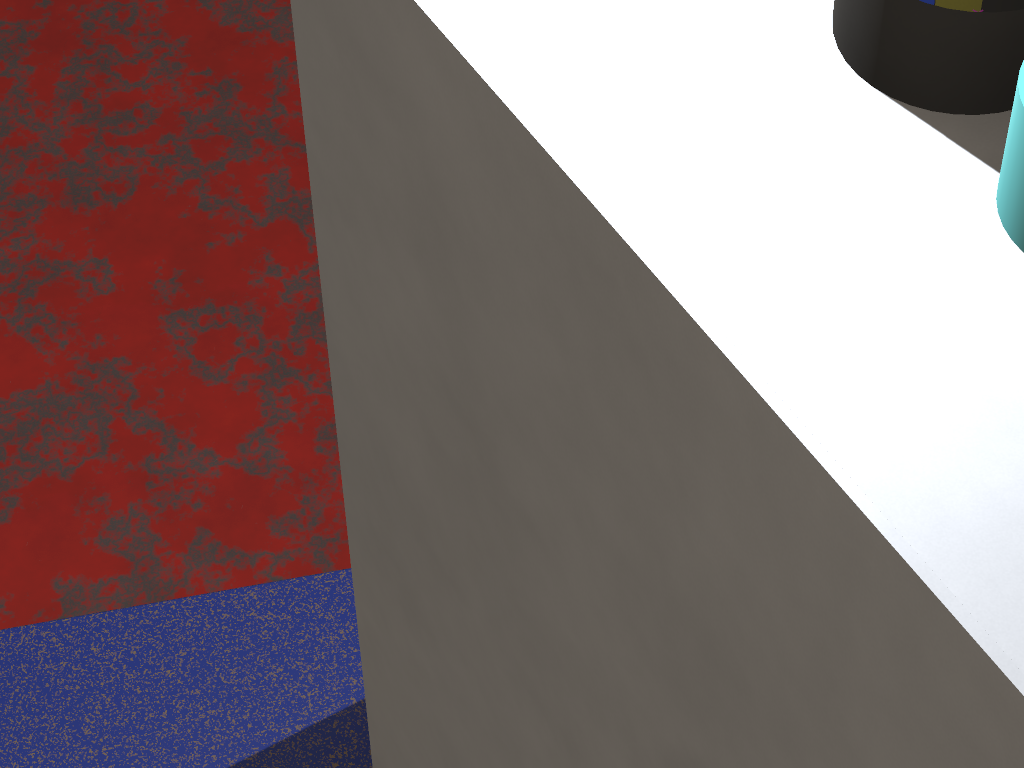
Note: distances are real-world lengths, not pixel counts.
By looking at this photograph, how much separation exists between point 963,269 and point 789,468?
0.079 metres

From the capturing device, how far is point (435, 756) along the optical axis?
45.16 inches

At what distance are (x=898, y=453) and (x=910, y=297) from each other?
0.056 metres

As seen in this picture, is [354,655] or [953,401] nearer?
[953,401]

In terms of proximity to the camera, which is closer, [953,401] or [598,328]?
[953,401]

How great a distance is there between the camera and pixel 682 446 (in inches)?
28.86

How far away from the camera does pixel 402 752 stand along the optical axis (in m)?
1.201

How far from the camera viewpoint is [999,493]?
648 millimetres

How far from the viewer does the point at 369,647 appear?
1.172 m

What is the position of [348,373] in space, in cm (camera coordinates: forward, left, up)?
(101.2, 6.6, 0.4)

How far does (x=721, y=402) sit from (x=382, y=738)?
1.870ft

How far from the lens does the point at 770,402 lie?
2.193ft

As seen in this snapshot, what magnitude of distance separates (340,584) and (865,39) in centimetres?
68.8

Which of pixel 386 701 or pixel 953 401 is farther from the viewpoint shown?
pixel 386 701

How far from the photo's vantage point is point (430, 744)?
1.146 metres

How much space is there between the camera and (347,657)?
1.331 meters

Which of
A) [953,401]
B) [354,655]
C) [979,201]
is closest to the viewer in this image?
[953,401]

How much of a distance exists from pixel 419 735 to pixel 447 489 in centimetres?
23.5

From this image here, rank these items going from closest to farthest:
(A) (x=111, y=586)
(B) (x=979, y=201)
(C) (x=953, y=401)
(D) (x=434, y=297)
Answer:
1. (C) (x=953, y=401)
2. (B) (x=979, y=201)
3. (D) (x=434, y=297)
4. (A) (x=111, y=586)

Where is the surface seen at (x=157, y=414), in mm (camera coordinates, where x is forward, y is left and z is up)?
(2280, 323, -28)

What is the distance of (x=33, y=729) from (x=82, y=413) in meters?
0.999

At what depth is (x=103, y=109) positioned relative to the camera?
254.0cm

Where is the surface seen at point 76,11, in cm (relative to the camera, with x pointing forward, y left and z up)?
(263.7, 45.9, 39.2)
